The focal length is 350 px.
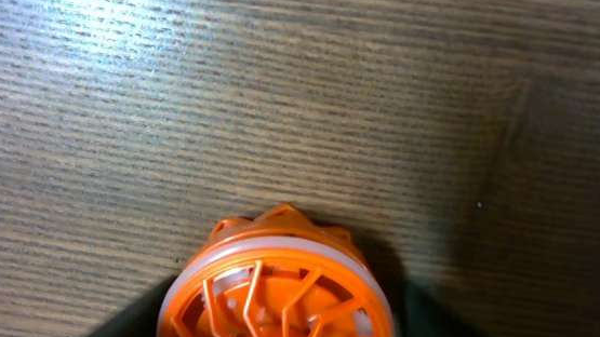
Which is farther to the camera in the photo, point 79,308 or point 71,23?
point 79,308

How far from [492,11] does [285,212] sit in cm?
6.6

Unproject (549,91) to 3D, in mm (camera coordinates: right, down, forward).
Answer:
(59, -18, 84)

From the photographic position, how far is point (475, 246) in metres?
0.094

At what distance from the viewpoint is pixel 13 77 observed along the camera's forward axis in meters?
0.081

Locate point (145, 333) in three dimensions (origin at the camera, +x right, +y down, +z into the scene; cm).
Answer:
(-3.2, 3.5, 7.2)

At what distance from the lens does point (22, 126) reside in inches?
3.30

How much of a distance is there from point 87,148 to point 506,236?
110 mm

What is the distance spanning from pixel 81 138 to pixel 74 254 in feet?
0.108

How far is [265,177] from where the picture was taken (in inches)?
3.48

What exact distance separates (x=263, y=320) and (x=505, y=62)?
0.260 feet

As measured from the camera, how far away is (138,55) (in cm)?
8.0

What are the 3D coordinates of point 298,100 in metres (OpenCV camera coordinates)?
(0.000, -0.016, 0.084)

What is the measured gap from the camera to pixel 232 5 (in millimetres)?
78

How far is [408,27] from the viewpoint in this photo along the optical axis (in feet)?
0.261

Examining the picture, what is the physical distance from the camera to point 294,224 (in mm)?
81

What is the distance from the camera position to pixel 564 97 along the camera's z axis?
84mm

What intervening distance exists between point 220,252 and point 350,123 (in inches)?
1.67

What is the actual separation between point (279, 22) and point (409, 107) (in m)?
0.036
